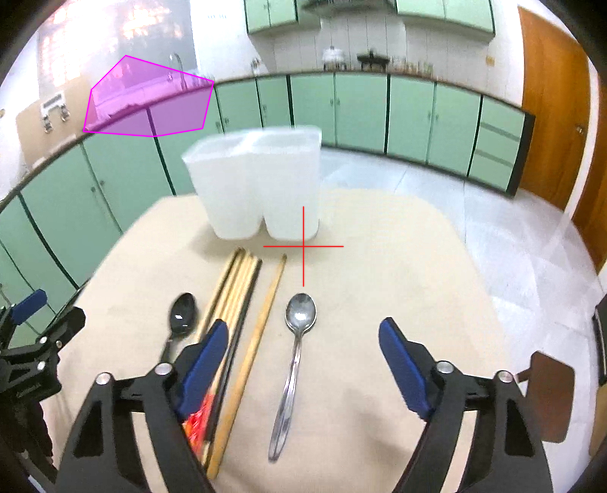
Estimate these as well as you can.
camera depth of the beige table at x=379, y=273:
23.9 cm
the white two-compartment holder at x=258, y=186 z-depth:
23.4 cm
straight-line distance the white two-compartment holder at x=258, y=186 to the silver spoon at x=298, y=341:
15.9 cm
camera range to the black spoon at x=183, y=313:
20.4 cm
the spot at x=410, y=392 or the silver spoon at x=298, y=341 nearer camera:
the spot at x=410, y=392
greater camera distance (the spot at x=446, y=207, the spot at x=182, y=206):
the spot at x=446, y=207
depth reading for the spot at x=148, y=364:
17.4 cm
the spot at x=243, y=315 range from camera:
21.1 cm
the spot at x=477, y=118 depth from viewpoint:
109.8 cm
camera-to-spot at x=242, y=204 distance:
25.8 cm
